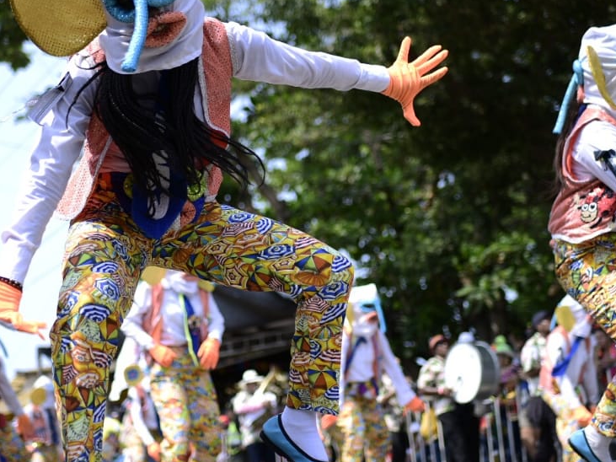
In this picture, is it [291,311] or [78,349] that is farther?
[291,311]

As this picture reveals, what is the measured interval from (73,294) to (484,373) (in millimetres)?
9825

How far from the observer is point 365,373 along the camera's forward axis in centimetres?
1187

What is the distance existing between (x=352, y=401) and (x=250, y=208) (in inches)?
298

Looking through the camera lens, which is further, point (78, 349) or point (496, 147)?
point (496, 147)

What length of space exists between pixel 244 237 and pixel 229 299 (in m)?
14.8

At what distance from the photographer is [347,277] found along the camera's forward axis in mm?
4433

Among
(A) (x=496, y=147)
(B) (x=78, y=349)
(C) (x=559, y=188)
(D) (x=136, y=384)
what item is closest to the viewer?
(B) (x=78, y=349)

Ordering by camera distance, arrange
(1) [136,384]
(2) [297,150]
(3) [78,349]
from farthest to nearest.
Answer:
1. (2) [297,150]
2. (1) [136,384]
3. (3) [78,349]

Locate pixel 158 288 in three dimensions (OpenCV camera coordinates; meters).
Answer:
(-1.25, 0.48, 9.61)

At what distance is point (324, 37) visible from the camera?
15.0 meters

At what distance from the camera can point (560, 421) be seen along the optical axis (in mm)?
11325

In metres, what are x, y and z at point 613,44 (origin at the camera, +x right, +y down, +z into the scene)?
(1.60, -0.98, 6.09)

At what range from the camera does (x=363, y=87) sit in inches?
189

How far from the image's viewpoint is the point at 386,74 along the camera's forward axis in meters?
4.82

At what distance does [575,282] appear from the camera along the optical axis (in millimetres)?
5882

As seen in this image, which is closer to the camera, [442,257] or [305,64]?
[305,64]

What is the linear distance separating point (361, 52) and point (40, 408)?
22.2 ft

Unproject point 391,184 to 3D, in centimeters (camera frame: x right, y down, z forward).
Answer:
(153, -86, 2121)

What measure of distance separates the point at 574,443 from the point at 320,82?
2.80 metres

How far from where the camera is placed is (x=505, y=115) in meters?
14.3

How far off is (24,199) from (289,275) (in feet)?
3.34

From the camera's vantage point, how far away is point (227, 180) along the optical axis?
71.1ft
